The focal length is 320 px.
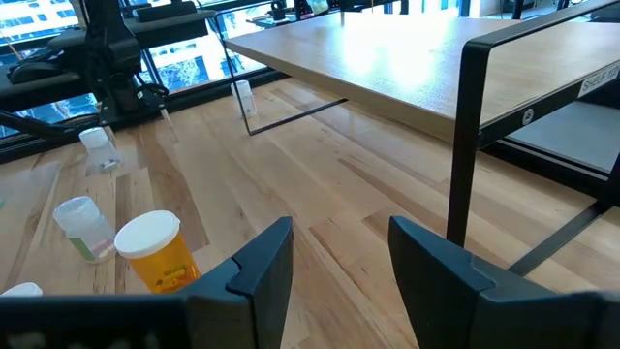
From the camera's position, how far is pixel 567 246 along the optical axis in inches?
9.78

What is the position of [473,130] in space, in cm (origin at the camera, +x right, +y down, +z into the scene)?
(6.5, -1.8, 12.8)

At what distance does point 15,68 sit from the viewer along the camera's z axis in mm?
849

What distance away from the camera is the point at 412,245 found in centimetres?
8.6

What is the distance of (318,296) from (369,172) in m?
0.17

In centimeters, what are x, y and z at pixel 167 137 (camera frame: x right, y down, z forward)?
(-26.5, -6.8, 55.8)

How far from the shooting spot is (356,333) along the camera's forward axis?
0.695 feet

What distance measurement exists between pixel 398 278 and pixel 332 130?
39.8cm

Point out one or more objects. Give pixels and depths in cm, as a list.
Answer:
- orange bottle (155, 246): 22.1 cm

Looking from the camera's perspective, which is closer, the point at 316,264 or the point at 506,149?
the point at 316,264

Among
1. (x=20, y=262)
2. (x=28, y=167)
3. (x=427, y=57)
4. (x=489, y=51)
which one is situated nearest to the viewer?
(x=489, y=51)

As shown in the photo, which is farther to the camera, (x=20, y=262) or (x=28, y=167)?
(x=28, y=167)

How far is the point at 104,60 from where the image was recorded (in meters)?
0.58

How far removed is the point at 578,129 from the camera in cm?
37.7

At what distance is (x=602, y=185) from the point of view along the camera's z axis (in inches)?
11.23

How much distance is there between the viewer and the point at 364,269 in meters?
0.25

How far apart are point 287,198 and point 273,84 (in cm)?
44.0

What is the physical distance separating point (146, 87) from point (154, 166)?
0.26 m
